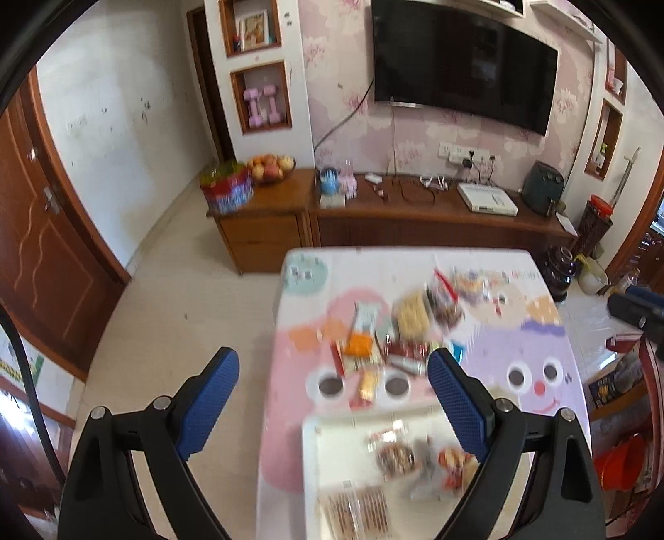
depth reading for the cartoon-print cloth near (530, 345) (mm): 401
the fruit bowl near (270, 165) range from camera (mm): 1134
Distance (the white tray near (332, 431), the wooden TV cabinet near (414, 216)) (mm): 1079
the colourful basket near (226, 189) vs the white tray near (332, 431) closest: white tray
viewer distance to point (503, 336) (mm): 425
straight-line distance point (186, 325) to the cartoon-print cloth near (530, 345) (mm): 1510
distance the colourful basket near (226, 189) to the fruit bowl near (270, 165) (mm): 267
